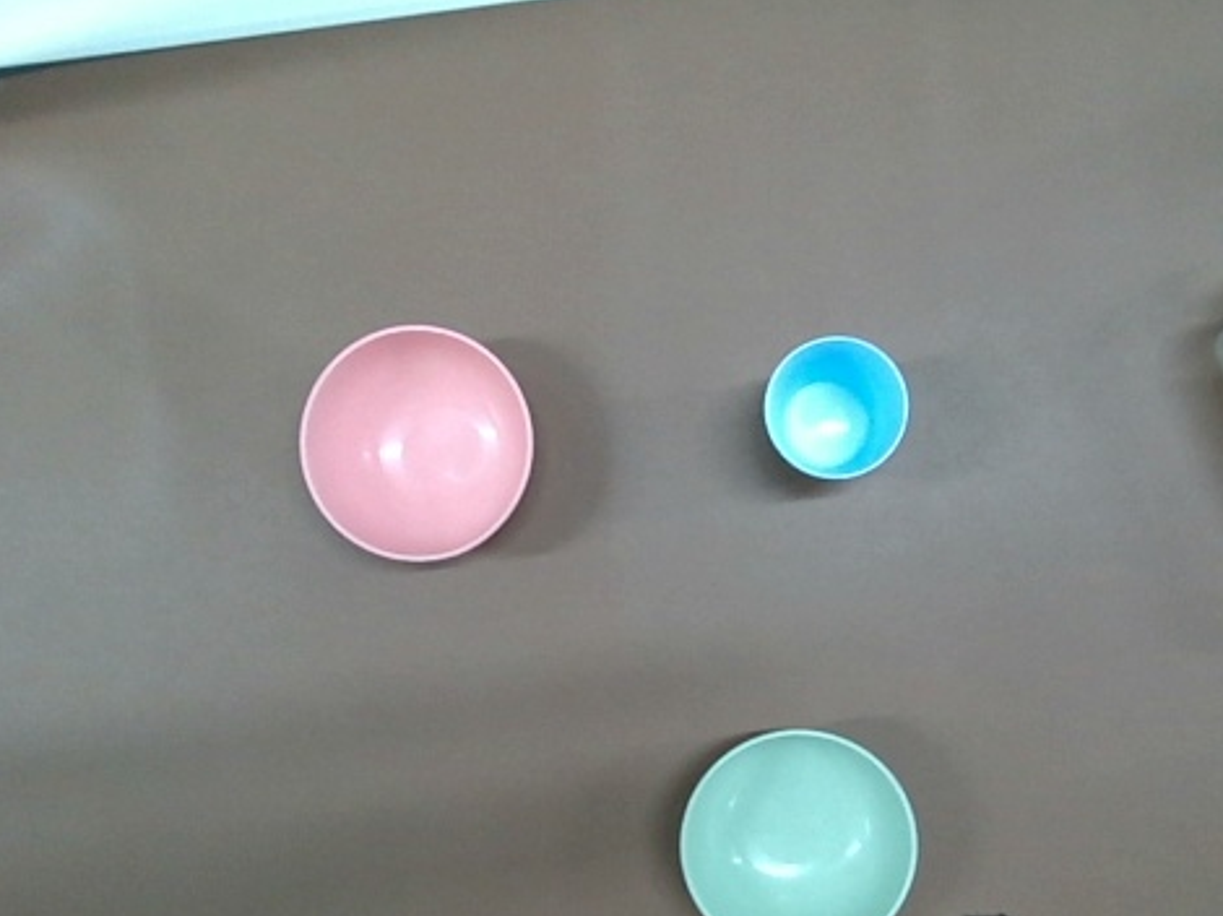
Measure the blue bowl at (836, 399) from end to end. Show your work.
Physical span ≈ 8.4 cm
Edges: (836, 336), (836, 477)
Span in the image = 477 - 336 = 141 px
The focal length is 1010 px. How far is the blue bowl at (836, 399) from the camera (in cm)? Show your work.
Distance = focal length * physical span / span in the image = 1010 * 8.4 / 141 = 60.2 cm
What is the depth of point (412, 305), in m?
0.629
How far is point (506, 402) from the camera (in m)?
0.592
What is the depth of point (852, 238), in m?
0.622
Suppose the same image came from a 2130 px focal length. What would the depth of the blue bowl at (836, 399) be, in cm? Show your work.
Distance = focal length * physical span / span in the image = 2130 * 8.4 / 141 = 126.9 cm
